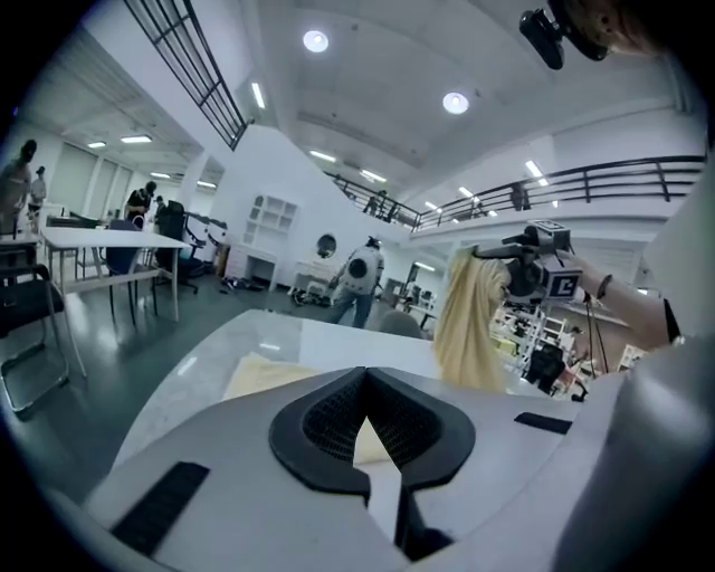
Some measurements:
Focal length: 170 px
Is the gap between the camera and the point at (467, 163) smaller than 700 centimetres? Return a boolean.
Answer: True
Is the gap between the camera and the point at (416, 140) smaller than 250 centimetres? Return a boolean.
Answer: False
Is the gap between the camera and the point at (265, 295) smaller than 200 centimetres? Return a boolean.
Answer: False
